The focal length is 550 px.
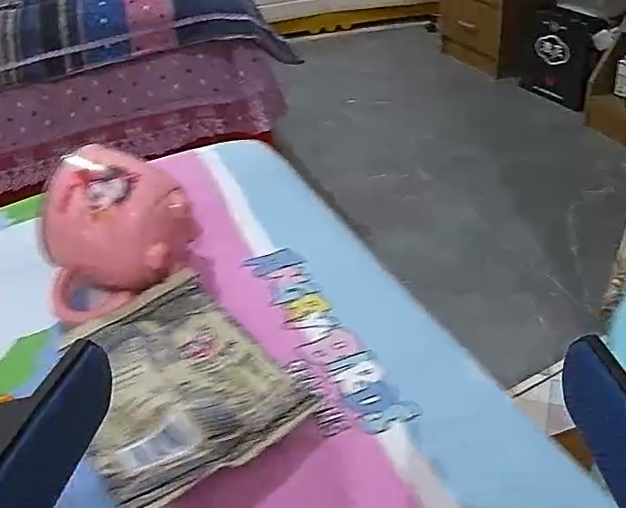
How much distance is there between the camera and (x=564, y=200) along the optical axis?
4.085ft

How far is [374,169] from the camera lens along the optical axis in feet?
4.651

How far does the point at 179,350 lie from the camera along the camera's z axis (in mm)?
260

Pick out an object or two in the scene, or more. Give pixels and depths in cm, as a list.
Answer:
- flattened patterned packet (189,408): 23.0 cm
- pink toy (118,224): 27.6 cm

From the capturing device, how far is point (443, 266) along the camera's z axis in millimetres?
1096

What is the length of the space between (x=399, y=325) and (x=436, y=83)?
5.760 feet

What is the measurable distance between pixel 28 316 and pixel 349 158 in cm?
124.2

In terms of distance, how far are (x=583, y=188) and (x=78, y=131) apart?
117.5cm

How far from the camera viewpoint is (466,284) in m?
1.051

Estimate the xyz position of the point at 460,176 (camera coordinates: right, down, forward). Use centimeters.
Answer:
(37.4, -19.4, 136.7)

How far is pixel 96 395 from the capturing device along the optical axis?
0.350ft

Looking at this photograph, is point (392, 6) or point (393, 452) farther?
point (392, 6)

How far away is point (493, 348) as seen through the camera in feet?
3.008

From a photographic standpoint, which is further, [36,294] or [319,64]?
[319,64]

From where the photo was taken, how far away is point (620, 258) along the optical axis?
0.762 meters

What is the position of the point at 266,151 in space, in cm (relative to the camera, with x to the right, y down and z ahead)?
(-3.8, -8.4, 44.8)

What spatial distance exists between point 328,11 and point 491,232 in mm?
1677

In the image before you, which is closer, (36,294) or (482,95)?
(36,294)
